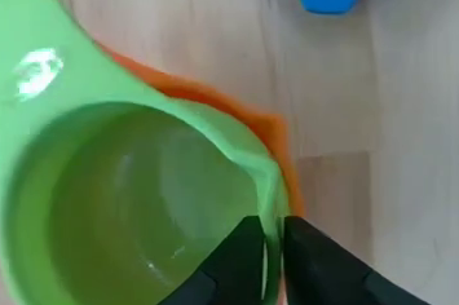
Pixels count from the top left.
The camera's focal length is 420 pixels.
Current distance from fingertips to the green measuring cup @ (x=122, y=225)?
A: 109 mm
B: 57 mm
B
